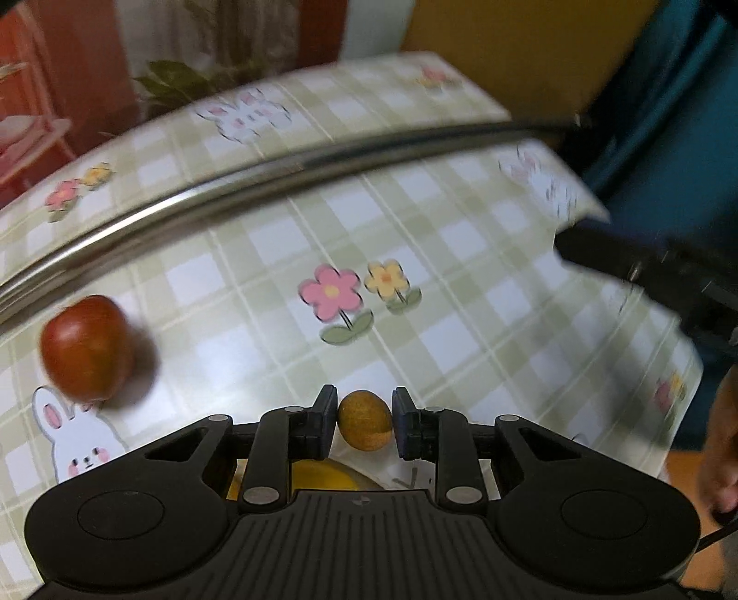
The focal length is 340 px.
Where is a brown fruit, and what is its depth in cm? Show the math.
Location: (365, 417)
Edge pixels: (364, 390), (364, 451)
Apparent span = 451 − 390 = 61 px
Actual span ≈ 2.5 cm
Depth = focal length × actual span ÷ apparent span = 340 × 2.5 ÷ 61 = 13.9 cm
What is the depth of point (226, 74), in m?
0.43
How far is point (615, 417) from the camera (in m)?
0.22
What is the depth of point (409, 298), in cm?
22.8
